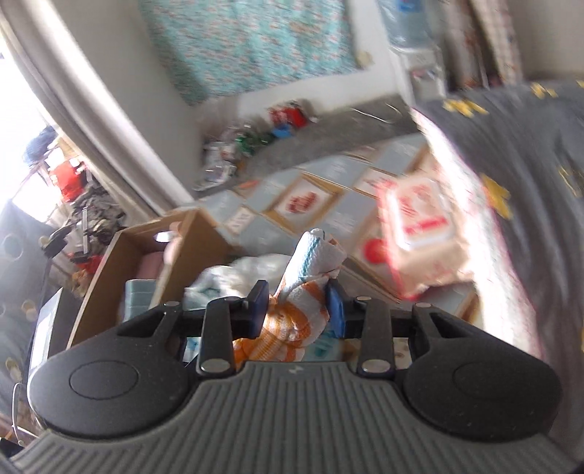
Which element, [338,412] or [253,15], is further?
[253,15]

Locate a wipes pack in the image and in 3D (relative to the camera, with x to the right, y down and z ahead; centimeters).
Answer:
(420, 226), at (16.7, 0.5, 34.5)

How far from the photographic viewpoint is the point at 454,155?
369 mm

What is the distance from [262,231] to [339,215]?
0.172 m

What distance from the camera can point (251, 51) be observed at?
5.129 feet

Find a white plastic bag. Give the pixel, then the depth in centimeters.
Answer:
(233, 276), 37.3 centimeters

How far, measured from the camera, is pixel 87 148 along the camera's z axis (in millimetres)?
1361

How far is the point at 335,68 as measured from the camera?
5.266ft

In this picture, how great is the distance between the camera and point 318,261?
0.483ft

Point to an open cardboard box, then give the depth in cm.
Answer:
(109, 283), 55.0 cm

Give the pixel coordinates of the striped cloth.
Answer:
[302, 292]

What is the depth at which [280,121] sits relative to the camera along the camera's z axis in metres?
1.945

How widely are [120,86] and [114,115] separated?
0.624 feet

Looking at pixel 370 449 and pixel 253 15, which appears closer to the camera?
pixel 370 449

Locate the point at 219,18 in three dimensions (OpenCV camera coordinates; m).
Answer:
(-0.513, -1.357, 1.376)

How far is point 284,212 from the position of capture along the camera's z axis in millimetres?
584

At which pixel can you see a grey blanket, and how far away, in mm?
[529,182], 297 mm

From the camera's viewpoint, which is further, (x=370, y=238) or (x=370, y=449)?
(x=370, y=238)

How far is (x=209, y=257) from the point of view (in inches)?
19.92

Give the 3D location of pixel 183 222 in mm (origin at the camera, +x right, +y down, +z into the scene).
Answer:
(-220, -2, 497)

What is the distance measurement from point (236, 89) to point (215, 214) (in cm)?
145.9

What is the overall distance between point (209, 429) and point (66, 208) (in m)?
2.892
